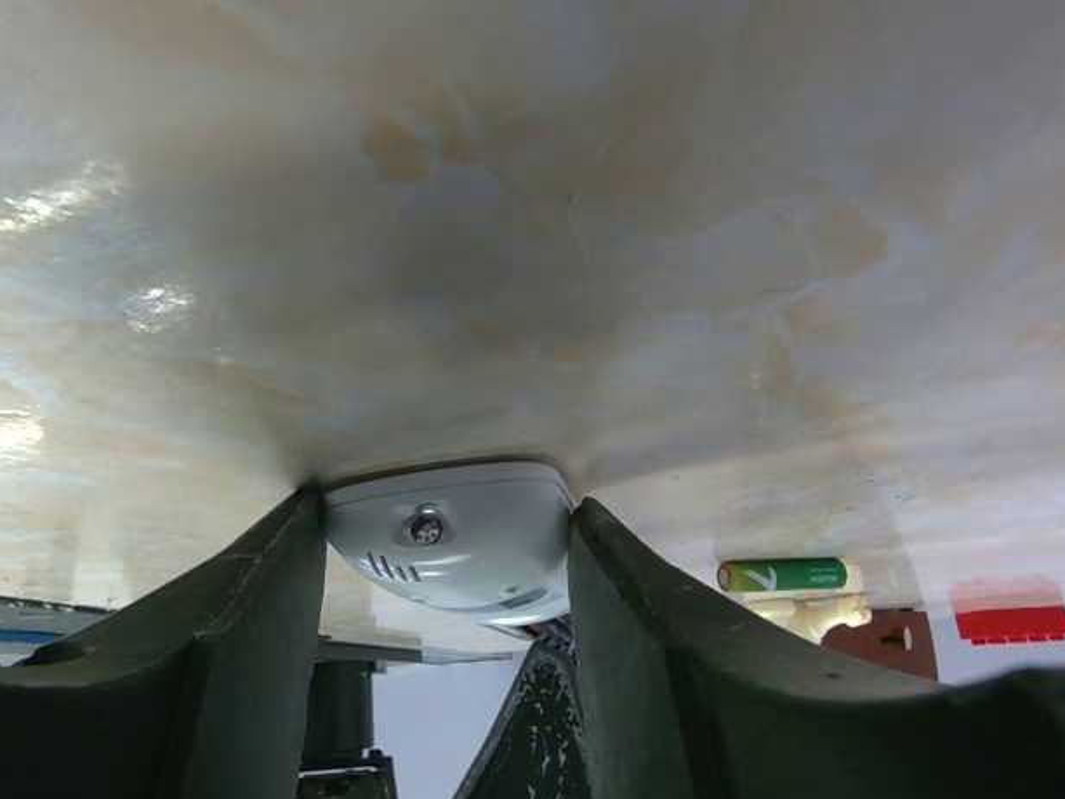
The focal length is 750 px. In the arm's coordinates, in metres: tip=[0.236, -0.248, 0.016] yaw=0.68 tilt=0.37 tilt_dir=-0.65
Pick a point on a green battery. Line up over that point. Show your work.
Green battery: pixel (768, 574)
Going straight down, the gripper lands at: (441, 514)
Offset right in the picture ≈ 0.111 m
Offset up in the picture ≈ -0.111 m
Picture right, in the arm's axes = (cos(yaw), sin(yaw)) = (cos(0.68), sin(0.68)) = (0.778, 0.629)
Picture up, in the arm's axes = (-sin(yaw), cos(yaw)) = (-0.629, 0.778)
Move = offset right · picture right + offset up · picture up = 0.111 · (0.778, 0.629) + (-0.111) · (-0.629, 0.778) = (0.156, -0.017) m
Goal = tip + move = (0.236, -0.248) + (0.156, -0.017) = (0.392, -0.265) m
Distance to move = √(0.156² + (-0.017)²) = 0.157 m
Already lined up (within 0.02 m)? 0.157 ≥ 0.02, so no
